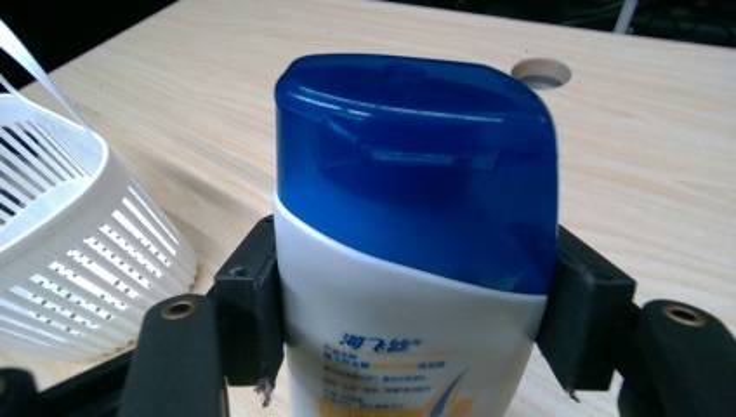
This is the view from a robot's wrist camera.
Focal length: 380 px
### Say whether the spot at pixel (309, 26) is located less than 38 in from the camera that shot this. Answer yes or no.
Yes.

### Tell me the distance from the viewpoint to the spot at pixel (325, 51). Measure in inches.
Somewhere near 16.3 in.

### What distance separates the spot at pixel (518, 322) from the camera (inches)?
Around 2.9 in.

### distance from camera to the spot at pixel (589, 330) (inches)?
It's roughly 2.7 in from the lens.

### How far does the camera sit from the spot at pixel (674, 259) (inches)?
Depth: 8.1 in.

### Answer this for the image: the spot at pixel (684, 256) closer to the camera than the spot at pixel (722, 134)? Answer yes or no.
Yes.

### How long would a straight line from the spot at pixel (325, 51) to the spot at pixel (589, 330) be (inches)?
Around 16.0 in.

